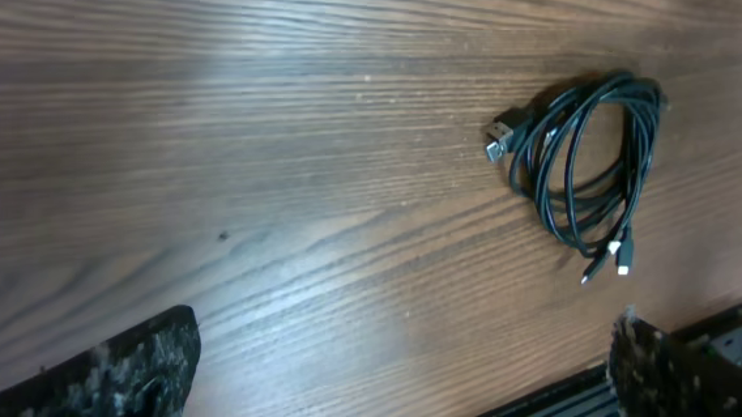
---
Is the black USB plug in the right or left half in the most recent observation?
right
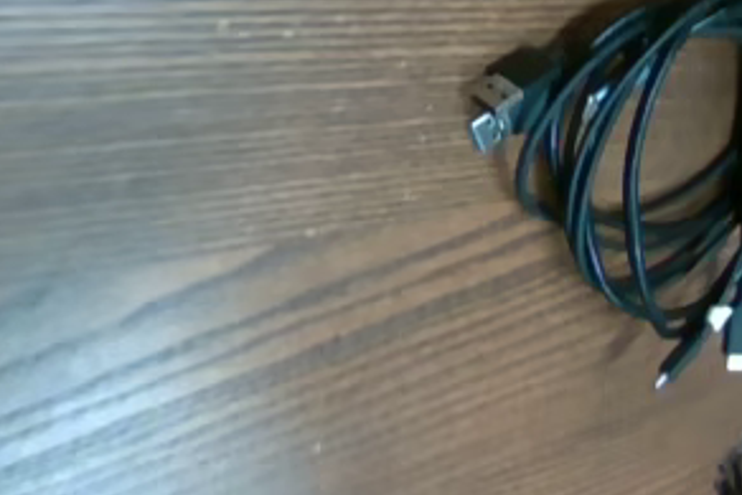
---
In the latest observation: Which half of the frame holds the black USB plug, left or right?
right
